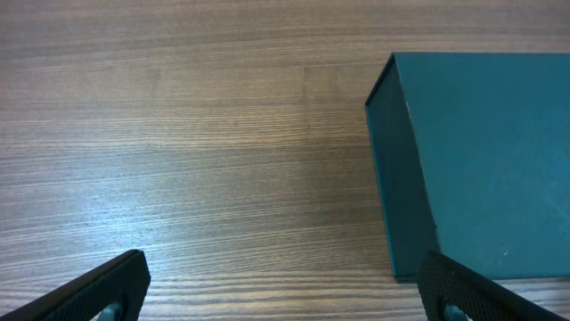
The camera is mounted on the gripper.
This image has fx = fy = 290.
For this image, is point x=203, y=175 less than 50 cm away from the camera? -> yes
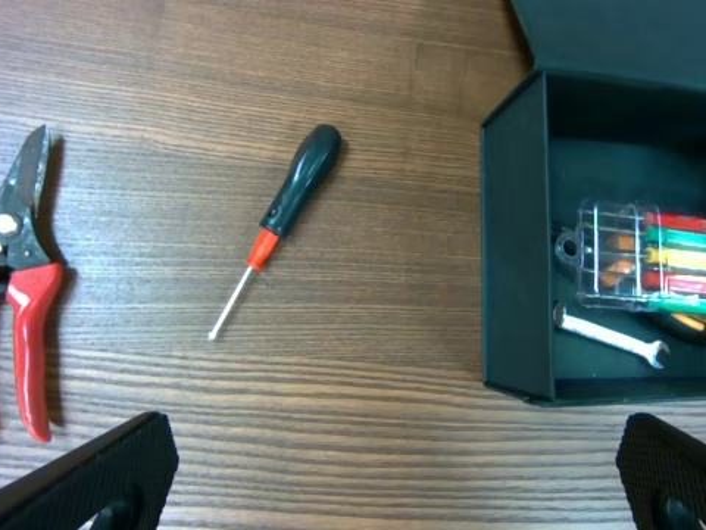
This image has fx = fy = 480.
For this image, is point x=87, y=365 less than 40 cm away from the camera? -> yes
